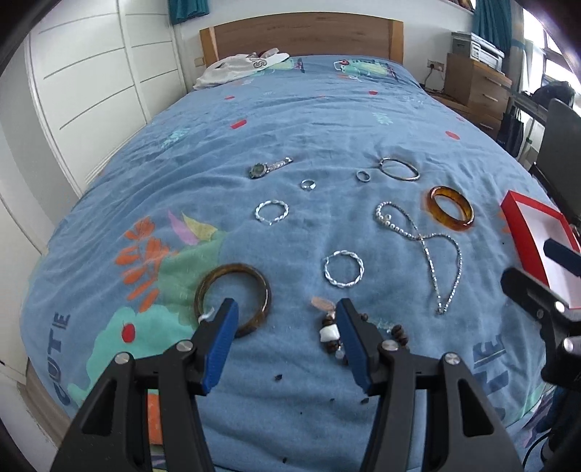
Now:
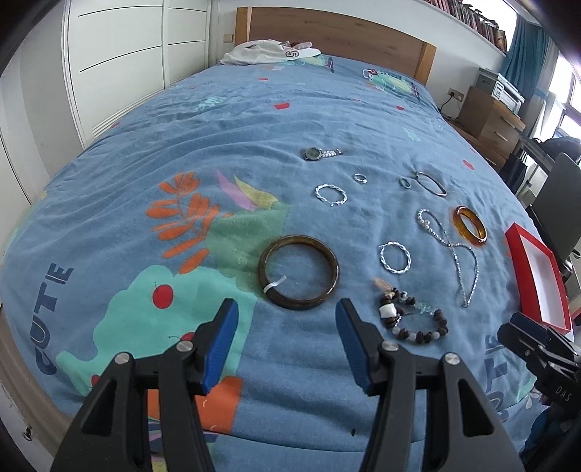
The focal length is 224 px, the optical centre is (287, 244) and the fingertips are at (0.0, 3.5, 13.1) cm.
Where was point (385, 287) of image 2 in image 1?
[325, 307]
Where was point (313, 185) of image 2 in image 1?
[253, 206]
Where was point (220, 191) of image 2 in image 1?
[170, 231]
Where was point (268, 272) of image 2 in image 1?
[205, 304]
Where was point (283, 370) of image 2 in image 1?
[215, 398]
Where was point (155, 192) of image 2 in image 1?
[122, 241]
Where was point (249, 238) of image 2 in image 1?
[189, 273]
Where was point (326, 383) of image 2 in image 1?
[254, 413]
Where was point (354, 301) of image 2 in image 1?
[288, 325]
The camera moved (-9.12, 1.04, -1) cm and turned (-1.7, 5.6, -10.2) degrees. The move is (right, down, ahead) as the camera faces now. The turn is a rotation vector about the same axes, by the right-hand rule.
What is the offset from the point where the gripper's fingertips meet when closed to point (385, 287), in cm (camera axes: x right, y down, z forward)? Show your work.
Same point in image 1: (325, 307)
Lens distortion: too large to triangulate
Estimated depth ≈ 20.2 cm
Right of the camera ≈ 9.7 cm
Down from the camera ≈ 4.2 cm
From the fingertips = (right, down, depth) − fingertips = (9.7, 4.2, 20.2) − (0.0, 3.5, 13.1) = (9.7, 0.7, 7.1) cm
Is that point where the fingertips would close? no
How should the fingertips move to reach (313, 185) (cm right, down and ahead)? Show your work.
Same point in image 1: (253, 206)
Lens distortion: small
Corrected for the turn = (253, 206) rotated by (1.7, -5.6, 10.2) degrees = (238, 191)
Shift in x = 238 − 313 = -75 px
Pixels from centre = 238 − 287 = -49 px
Depth = (focal length × move right − pixels from centre × move ahead) / shift = (224 × (-9.12) − (-49) × (-1)) / (-75) = (-2042.88 − 49) / (-75) = -2091.88 / (-75) = 27.9 cm
Right of the camera ≈ 3.3 cm
Down from the camera ≈ -7.6 cm
From the fingertips = (right, down, depth) − fingertips = (3.3, -7.6, 27.9) − (0.0, 3.5, 13.1) = (3.3, -11.1, 14.8) cm
Is that point where the fingertips would close? no
